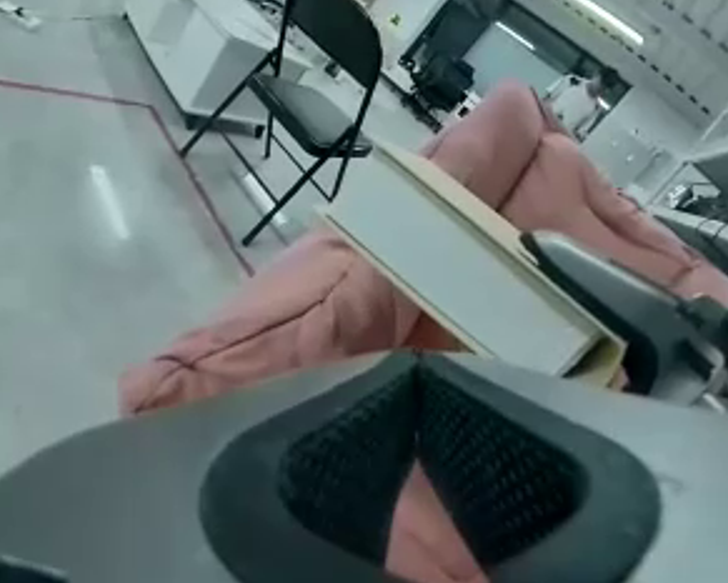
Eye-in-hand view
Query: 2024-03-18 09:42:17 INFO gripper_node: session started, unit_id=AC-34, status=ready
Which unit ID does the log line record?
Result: AC-34
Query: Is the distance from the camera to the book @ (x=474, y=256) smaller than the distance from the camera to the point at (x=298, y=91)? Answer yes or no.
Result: yes
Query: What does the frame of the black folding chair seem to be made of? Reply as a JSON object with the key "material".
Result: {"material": "metal"}
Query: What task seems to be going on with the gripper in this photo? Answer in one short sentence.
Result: The gripper seems to be handling a flat, book-like object near a seated person's lap.
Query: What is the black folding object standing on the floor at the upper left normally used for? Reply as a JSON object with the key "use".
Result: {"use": "sitting on"}
